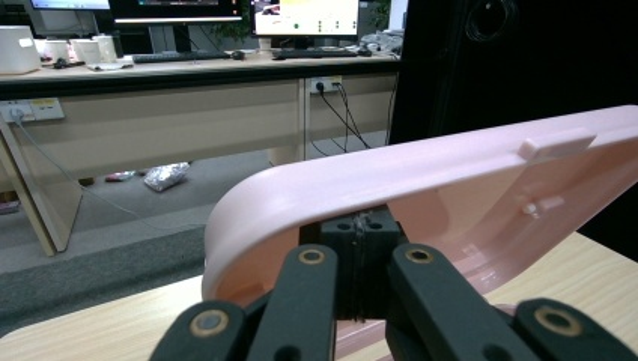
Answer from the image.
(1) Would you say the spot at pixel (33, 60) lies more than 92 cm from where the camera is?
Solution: yes
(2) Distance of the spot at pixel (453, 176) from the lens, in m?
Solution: about 0.106 m
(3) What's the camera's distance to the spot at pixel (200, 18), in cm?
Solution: about 165.6 cm
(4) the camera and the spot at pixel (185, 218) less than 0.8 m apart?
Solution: no
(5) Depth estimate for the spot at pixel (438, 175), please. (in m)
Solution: about 0.105 m
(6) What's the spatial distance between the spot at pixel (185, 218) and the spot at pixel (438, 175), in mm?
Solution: about 1698 mm
